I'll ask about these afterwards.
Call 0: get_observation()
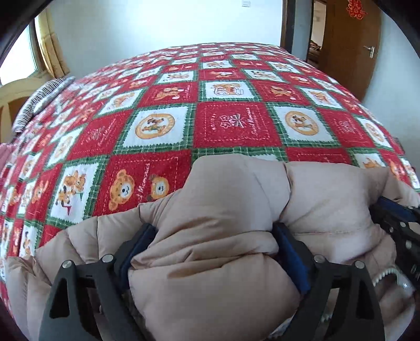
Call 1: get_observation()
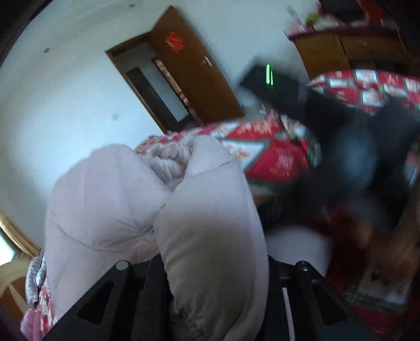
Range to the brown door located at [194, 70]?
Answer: 183.2 centimeters
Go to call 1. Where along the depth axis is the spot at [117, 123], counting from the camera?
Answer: 177.4 centimeters
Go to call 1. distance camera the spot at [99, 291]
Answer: 4.7 centimeters
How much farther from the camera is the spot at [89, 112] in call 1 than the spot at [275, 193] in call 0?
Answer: 140.7 centimeters
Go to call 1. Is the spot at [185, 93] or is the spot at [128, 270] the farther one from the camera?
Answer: the spot at [185, 93]
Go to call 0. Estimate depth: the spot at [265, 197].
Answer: 8.8 centimeters
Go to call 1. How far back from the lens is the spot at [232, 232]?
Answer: 7.1 centimeters
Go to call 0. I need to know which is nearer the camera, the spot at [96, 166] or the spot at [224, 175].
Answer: the spot at [224, 175]
